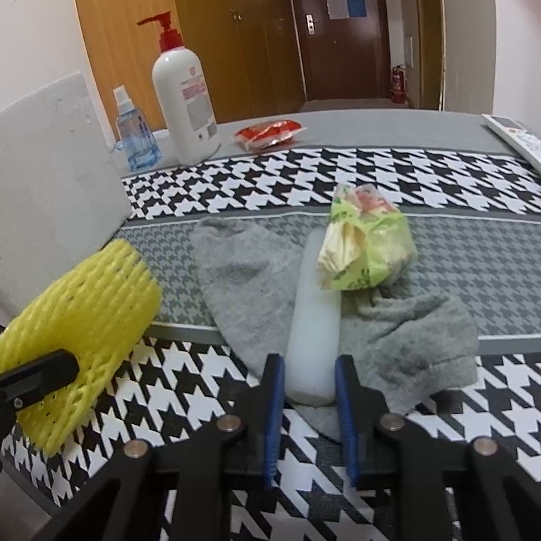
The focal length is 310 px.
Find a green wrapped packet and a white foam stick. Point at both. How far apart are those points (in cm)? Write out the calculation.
Green wrapped packet: pixel (367, 247), depth: about 14.3 cm
White foam stick: pixel (315, 313), depth: about 14.1 cm
Offset across the image: about 3.9 cm
Depth offset = 14.3 - 14.1 = 0.2 cm
Total distance = sqrt(offset across the image^2 + depth offset^2) = sqrt(3.9^2 + 0.2^2) = 3.9 cm
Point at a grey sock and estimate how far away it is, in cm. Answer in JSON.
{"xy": [257, 287], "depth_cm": 16.6}
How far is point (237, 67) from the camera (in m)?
1.52
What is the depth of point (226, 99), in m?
1.45
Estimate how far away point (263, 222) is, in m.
0.22
